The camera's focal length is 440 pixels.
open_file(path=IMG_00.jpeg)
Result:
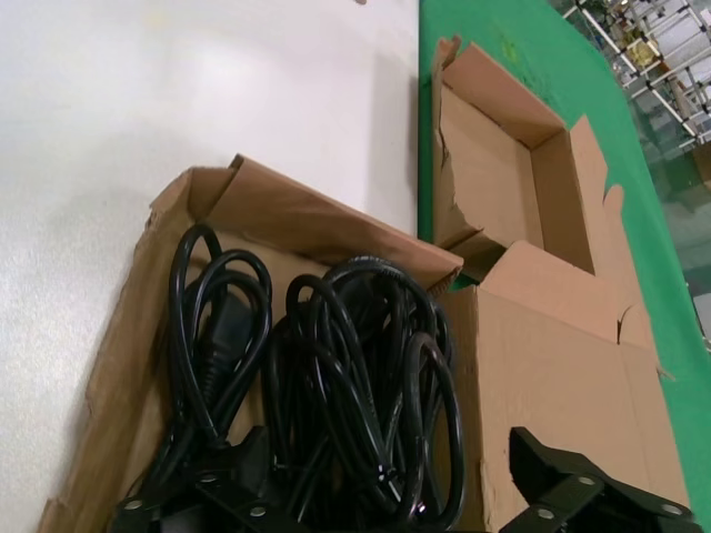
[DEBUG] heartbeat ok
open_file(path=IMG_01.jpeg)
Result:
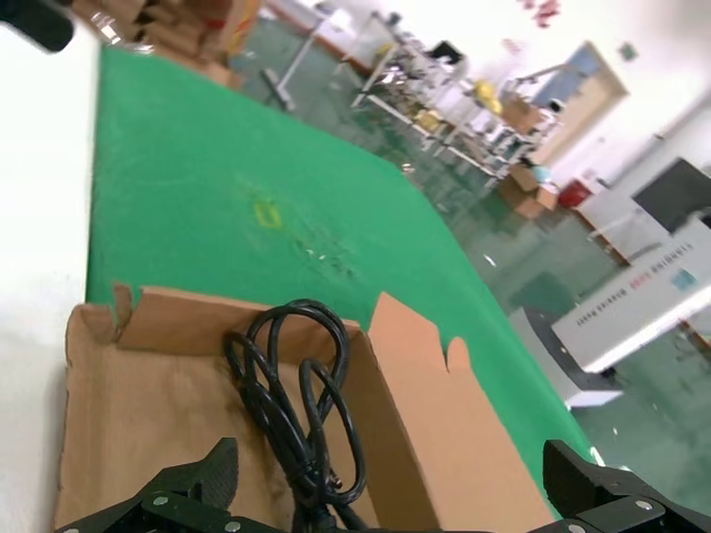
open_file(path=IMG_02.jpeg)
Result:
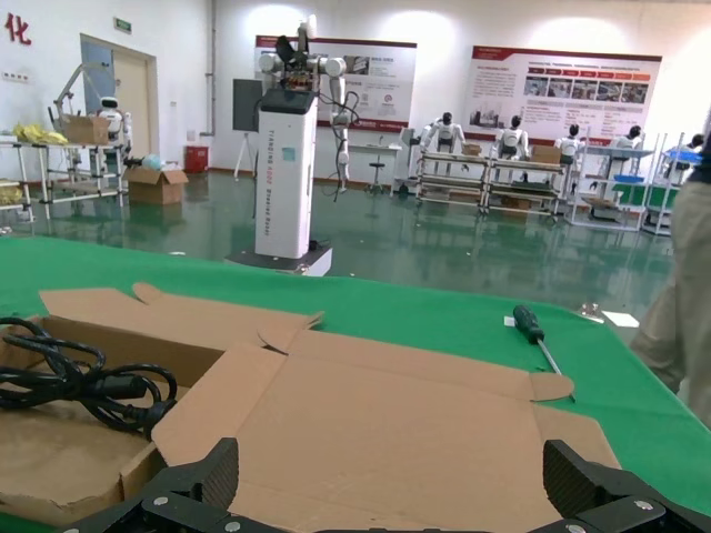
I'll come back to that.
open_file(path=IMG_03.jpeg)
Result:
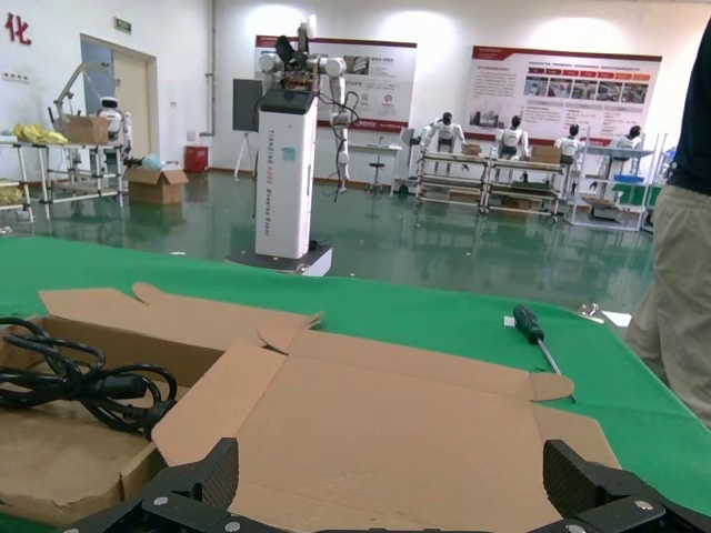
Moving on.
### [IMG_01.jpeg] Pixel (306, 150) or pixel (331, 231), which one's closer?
pixel (331, 231)

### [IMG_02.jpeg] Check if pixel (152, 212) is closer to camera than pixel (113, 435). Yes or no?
no

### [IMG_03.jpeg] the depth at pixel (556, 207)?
592.2 centimetres

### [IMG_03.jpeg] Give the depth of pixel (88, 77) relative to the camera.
533.8 centimetres

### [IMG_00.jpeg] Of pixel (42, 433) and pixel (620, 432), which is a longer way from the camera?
pixel (620, 432)

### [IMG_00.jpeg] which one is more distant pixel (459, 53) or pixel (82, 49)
pixel (459, 53)

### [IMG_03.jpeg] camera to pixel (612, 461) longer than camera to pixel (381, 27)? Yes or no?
no

